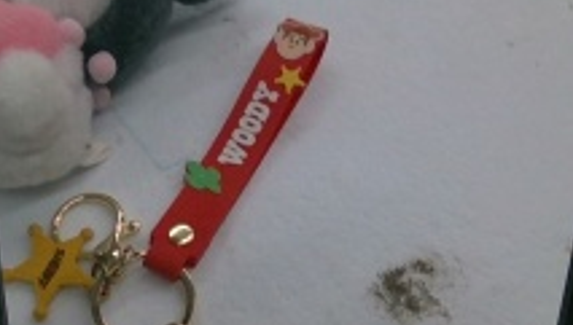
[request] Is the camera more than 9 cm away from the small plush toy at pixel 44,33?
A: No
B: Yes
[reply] B
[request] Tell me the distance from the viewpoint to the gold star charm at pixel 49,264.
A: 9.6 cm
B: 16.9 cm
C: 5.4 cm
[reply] B
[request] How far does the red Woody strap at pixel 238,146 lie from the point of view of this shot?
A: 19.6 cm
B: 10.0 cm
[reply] A
